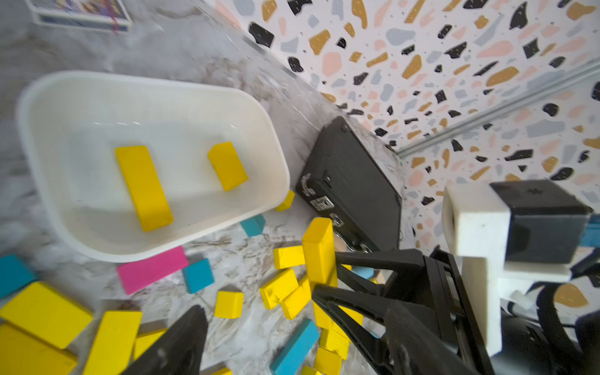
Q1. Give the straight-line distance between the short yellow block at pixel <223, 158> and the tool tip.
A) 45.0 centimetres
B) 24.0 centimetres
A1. B

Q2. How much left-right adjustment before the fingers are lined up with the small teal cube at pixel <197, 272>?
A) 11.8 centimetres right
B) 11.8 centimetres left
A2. B

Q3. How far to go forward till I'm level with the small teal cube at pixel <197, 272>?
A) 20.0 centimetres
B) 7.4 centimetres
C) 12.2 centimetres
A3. C

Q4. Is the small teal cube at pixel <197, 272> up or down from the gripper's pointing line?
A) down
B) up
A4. A

